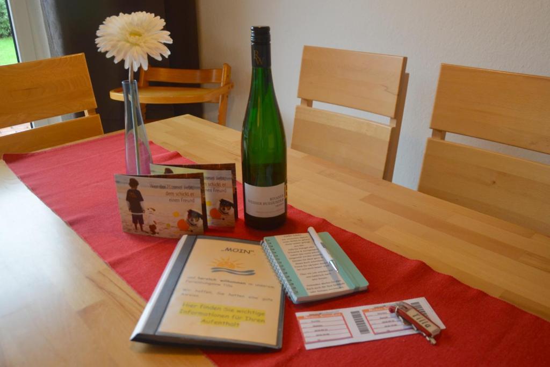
1. I'm curious how long the paper card with barcode at <357, 323> is.
(A) 92 mm
(B) 179 mm
(B)
2. I'm curious how long the spiral notebook at <311, 267> is.
(A) 354 mm
(B) 161 mm
(C) 239 mm
(D) 109 mm
(B)
3. I'm curious how long the green wine bottle at <264, 143> is.
(A) 535 mm
(B) 322 mm
(B)
4. I'm curious how long the card with cartoon figure at <161, 204> is.
(A) 561 mm
(B) 136 mm
(C) 276 mm
(B)
